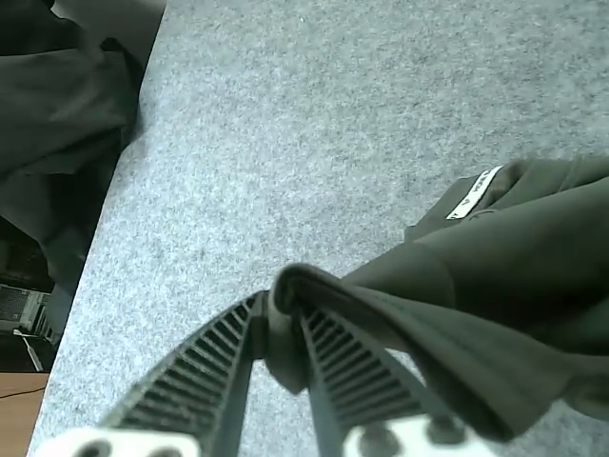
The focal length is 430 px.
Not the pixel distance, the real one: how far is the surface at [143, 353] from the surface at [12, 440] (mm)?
Estimated: 1319mm.
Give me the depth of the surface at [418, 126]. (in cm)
The surface at [418, 126] sits about 30.6cm away.
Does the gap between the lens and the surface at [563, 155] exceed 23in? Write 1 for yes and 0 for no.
0
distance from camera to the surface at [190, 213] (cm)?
I'd say 39.0cm.
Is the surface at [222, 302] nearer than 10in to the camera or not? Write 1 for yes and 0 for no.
0
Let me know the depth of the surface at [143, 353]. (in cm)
I'd estimate 36.9cm.
